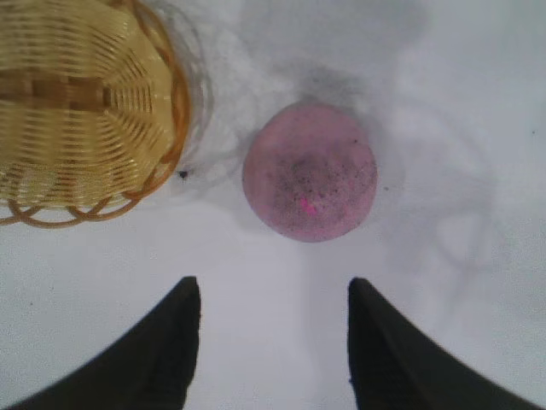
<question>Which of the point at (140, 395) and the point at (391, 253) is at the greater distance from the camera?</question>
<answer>point at (391, 253)</answer>
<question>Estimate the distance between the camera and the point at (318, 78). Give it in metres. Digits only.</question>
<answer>0.214</answer>
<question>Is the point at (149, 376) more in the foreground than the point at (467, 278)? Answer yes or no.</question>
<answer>Yes.</answer>
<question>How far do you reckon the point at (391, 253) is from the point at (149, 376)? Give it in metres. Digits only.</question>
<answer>0.177</answer>
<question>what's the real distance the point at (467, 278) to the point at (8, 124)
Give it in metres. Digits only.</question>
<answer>0.251</answer>
